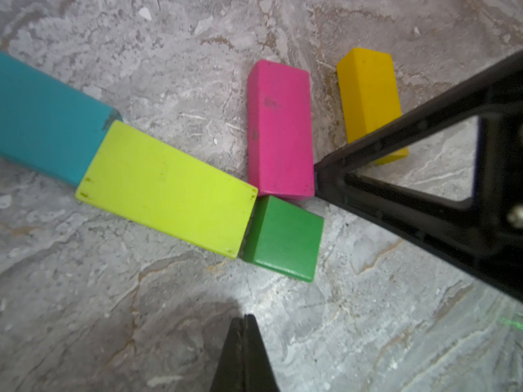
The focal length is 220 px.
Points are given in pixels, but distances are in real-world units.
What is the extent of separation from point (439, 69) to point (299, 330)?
0.683 feet

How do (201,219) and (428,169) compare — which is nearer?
(201,219)

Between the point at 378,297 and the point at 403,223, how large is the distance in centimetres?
6.2

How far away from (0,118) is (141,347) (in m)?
0.09

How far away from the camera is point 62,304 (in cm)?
7.2

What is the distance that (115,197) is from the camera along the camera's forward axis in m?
0.07

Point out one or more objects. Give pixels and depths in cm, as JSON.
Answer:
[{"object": "teal block", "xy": [14, 101], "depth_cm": 6.3}, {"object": "green cube", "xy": [281, 234], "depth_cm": 9.4}, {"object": "magenta block", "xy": [280, 129], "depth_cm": 10.1}]

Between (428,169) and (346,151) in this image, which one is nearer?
(346,151)

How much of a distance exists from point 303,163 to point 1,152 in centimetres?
10.6

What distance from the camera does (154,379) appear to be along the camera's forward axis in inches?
3.17

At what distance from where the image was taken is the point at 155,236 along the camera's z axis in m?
0.09

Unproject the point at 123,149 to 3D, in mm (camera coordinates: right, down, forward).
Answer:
(-48, -15, 73)

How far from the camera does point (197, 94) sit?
10.2cm

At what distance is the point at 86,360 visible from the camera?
2.85 inches

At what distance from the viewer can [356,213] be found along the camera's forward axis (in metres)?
0.10

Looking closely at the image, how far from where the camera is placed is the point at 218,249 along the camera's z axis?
0.270 ft

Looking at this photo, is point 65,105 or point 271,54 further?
point 271,54

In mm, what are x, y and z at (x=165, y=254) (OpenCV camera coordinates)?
(-40, 23, 88)
